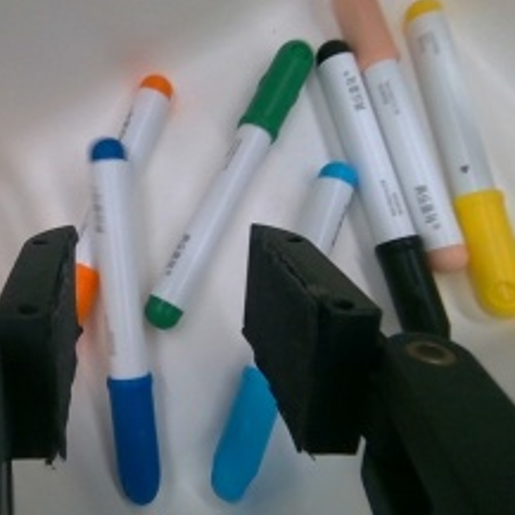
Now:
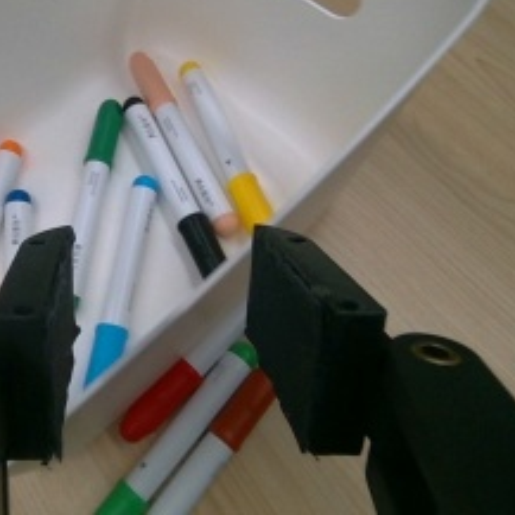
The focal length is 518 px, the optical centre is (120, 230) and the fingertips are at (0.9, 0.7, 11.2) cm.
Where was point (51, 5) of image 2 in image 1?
out of view
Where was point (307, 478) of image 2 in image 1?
out of view
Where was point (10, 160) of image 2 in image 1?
[156, 102]
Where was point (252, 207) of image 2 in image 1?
[493, 243]
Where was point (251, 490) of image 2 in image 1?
out of view
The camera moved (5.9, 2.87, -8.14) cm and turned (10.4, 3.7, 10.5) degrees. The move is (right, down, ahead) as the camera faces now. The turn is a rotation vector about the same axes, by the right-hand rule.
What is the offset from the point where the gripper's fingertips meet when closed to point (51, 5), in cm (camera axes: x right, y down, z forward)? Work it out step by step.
In image 1: out of view, so can't triangulate
Depth ≈ 27.9 cm
Right of the camera = (x - centre x) * depth / focal length = (51 - 120) * 27.9 / 518 = -3.7 cm
Down from the camera = (y - centre y) * depth / focal length = (5 - 230) * 27.9 / 518 = -12.1 cm
From the fingertips = (right, down, depth) - fingertips = (-3.7, -12.1, 27.9) - (0.9, 0.7, 11.2) = (-4.6, -12.8, 16.7) cm
Is that point where the fingertips would close? no
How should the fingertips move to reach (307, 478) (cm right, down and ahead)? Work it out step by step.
In image 1: out of view, so can't triangulate
Depth ≈ 24.4 cm
Right of the camera = (x - centre x) * depth / focal length = (307 - 120) * 24.4 / 518 = 8.8 cm
Down from the camera = (y - centre y) * depth / focal length = (478 - 230) * 24.4 / 518 = 11.7 cm
From the fingertips = (right, down, depth) - fingertips = (8.8, 11.7, 24.4) - (0.9, 0.7, 11.2) = (7.9, 11.0, 13.2) cm
Is that point where the fingertips would close? no
